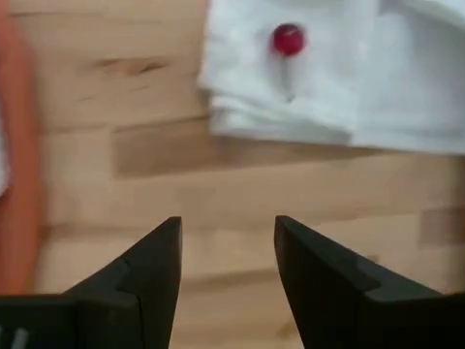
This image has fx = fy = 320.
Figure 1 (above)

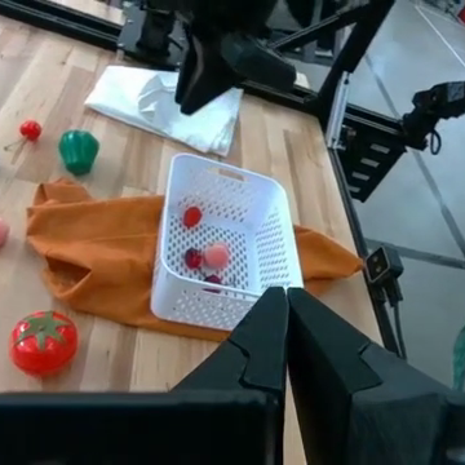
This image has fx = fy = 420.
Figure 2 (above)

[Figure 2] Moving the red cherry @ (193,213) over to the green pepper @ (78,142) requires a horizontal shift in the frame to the left.
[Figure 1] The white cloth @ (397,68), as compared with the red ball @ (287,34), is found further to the right in the image.
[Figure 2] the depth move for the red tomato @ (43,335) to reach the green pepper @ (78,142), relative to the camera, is farther
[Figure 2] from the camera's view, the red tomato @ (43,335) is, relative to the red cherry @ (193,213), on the left.
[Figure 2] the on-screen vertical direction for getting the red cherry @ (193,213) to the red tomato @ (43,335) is down
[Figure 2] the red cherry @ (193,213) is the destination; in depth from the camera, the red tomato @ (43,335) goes farther
